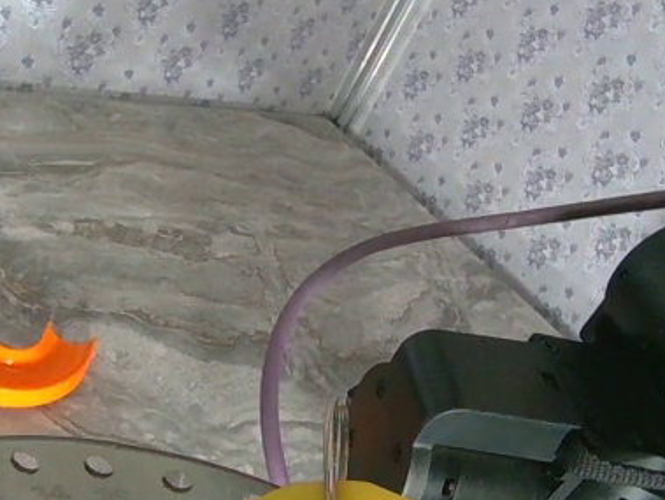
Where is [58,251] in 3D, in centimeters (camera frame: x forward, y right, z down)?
(49.8, -20.0, 0.1)

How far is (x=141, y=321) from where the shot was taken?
0.481 meters

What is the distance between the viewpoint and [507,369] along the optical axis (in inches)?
8.79

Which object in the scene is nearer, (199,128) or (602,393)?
(602,393)

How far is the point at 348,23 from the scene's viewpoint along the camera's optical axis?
943mm

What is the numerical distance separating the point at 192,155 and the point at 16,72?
187mm

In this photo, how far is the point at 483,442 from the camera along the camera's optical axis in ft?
0.690

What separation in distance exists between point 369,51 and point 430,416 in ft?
2.807

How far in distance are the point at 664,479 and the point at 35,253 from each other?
0.423 m

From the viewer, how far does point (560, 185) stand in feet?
2.817

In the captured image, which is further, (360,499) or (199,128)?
(199,128)

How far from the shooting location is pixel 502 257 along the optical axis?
915mm

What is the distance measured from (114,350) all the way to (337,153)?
0.507 meters

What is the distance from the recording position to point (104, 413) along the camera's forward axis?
40.6cm

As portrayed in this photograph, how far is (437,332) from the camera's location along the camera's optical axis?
228 mm

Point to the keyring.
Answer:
(337, 450)

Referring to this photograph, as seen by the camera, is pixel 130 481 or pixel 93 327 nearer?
pixel 130 481

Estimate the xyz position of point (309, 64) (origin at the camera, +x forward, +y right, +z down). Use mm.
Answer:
(943, -31, -253)
